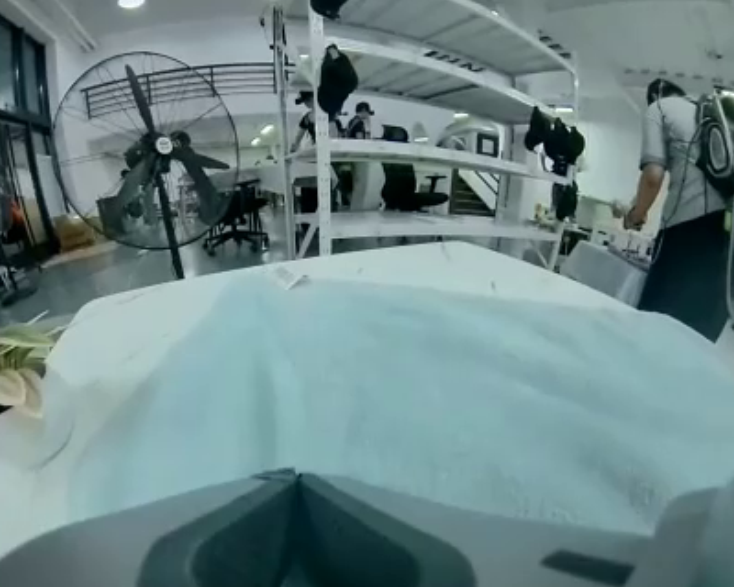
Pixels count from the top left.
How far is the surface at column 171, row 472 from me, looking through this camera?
In this image, the depth of the surface at column 171, row 472 is roughly 0.090 metres.
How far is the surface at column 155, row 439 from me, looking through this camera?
In this image, the depth of the surface at column 155, row 439 is roughly 0.104 metres.
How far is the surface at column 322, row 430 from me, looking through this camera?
In this image, the depth of the surface at column 322, row 430 is roughly 0.131 metres.
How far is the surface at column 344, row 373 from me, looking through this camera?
In this image, the depth of the surface at column 344, row 373 is roughly 0.178 metres.
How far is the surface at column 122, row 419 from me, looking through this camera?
In this image, the depth of the surface at column 122, row 419 is roughly 0.109 metres.
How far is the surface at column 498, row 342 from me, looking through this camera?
In this image, the depth of the surface at column 498, row 342 is roughly 0.233 metres.
